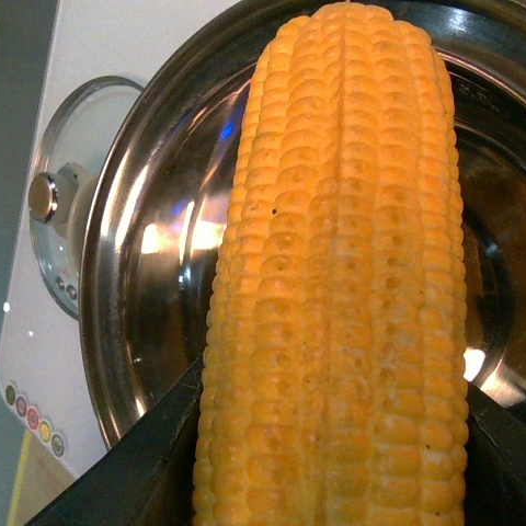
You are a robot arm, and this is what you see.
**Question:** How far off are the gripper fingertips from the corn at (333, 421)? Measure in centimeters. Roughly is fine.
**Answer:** Around 4 cm

